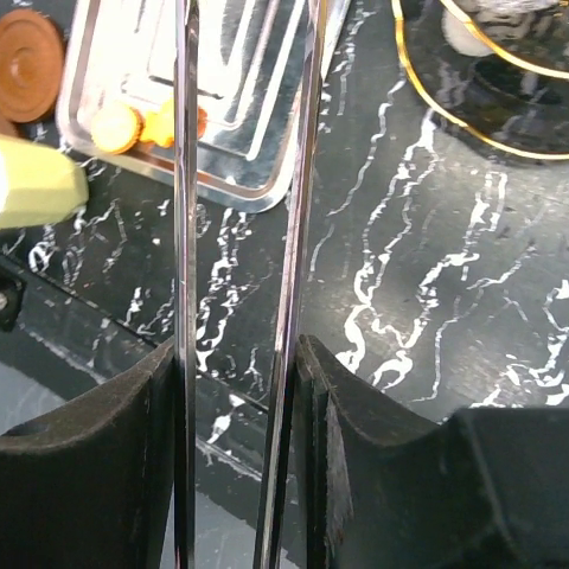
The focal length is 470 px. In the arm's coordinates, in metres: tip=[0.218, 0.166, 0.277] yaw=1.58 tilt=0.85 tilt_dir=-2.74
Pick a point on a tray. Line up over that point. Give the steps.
Tray: at (120, 52)
Going straight down, the gripper lands at: (370, 278)
Offset right in the image ~ -0.242 m
Offset up in the image ~ 0.208 m
Image right, in the arm's axes = (cos(yaw), sin(yaw)) = (cos(1.58), sin(1.58)) = (-0.009, 1.000)
Image up, in the arm's axes = (-sin(yaw), cos(yaw)) = (-1.000, -0.009)
Move = offset right * image right + offset up * image up = -0.242 * (-0.009, 1.000) + 0.208 * (-1.000, -0.009) = (-0.206, -0.244) m
Goal = tip + move = (0.218, 0.166) + (-0.206, -0.244) = (0.012, -0.078) m
Distance to move = sqrt((-0.206)**2 + (-0.244)**2) = 0.319 m
Lined up before the move (within 0.02 m)? 0.319 >= 0.02, so no
